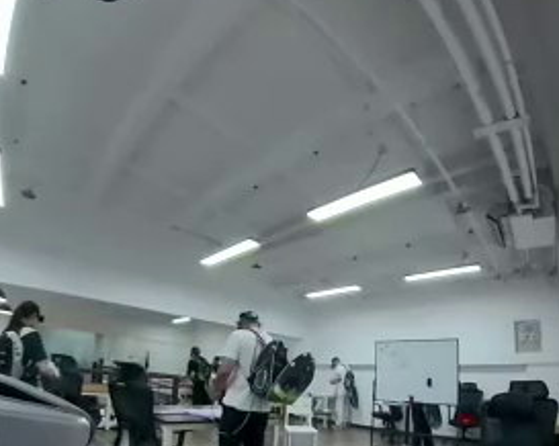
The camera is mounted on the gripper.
Query: ok so the spot at 431,287 and the spot at 259,199, which one is further away from the camera in this shot
Reply in plain English.
Result: Comparing the spot at 259,199 and the spot at 431,287, the more distant object is the spot at 431,287.
Query: ok so the spot at 496,228 and the spot at 226,250, which one is further away from the camera in this shot
Reply in plain English.
Result: Comparing the spot at 226,250 and the spot at 496,228, the more distant object is the spot at 226,250.
Query: ok so the spot at 181,250 and the spot at 431,420, which one is further away from the camera in this shot
Reply in plain English.
Result: Comparing the spot at 431,420 and the spot at 181,250, the more distant object is the spot at 181,250.
Query: How far is the spot at 431,287 from the spot at 496,228, in feet? Reply in plain English.
Result: The vector from the spot at 431,287 to the spot at 496,228 has a length of 8.7 feet.
